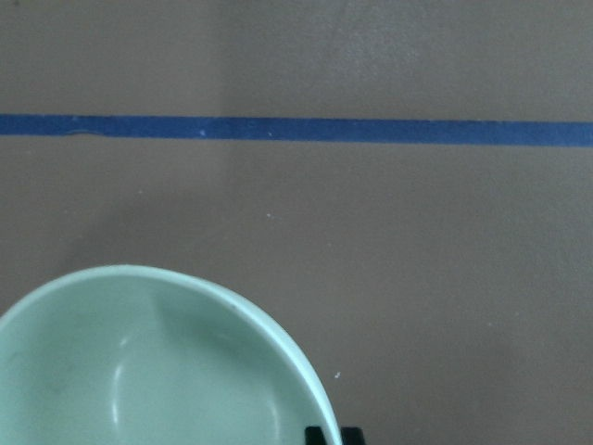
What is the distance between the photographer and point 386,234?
0.180 m

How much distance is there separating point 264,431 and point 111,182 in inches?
4.97

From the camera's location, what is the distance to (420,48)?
18.1 cm

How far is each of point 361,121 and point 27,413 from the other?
0.590 ft

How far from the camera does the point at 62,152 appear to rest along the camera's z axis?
0.195 m

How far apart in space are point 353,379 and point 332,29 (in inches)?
5.89

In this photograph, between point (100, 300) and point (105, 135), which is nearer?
point (100, 300)

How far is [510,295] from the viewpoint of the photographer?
0.175m

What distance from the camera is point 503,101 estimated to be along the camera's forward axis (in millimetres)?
177

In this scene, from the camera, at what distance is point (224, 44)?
0.621 ft

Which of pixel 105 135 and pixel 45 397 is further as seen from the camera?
pixel 105 135

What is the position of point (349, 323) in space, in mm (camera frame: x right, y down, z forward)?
(22, 43, 181)

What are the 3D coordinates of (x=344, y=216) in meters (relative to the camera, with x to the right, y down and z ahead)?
(0.020, -0.002, 0.182)

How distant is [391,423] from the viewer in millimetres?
178

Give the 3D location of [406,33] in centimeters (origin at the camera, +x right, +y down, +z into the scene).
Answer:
(4.6, -8.0, 18.2)

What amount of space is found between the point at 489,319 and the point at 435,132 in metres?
0.081

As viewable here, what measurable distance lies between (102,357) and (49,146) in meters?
0.098

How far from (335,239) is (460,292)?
0.183 feet

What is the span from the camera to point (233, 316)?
0.176 m

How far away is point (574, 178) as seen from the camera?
17.4cm
